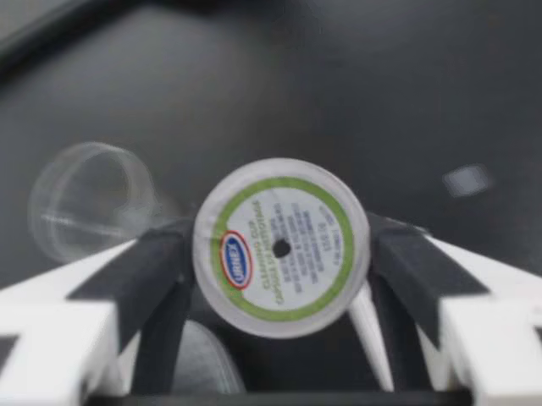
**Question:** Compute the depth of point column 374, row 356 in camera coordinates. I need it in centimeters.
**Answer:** approx. 36.2 centimeters

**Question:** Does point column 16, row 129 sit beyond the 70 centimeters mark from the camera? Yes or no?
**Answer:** no

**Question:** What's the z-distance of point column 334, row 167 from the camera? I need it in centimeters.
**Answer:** approx. 40.8 centimeters

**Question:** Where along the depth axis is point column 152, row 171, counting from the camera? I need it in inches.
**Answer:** approx. 18.4 inches

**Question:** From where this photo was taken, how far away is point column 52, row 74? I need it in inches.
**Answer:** approx. 21.2 inches

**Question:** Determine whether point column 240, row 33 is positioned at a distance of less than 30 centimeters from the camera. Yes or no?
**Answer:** no

